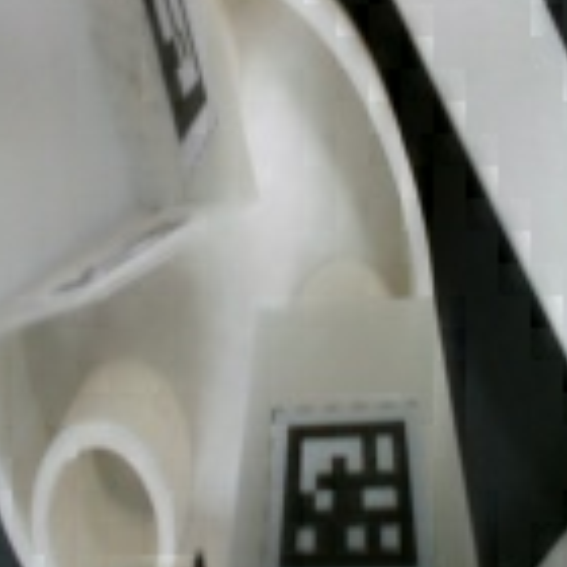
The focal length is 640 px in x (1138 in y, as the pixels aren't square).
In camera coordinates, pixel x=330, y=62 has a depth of 0.154 m.
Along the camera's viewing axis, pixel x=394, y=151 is 0.141 m out.
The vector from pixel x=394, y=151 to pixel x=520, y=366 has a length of 0.052 m.
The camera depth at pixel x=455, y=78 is 0.124 m.
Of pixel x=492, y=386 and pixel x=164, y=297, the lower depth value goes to pixel x=164, y=297.
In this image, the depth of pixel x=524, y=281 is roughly 0.160 m.
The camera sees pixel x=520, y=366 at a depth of 0.164 m.
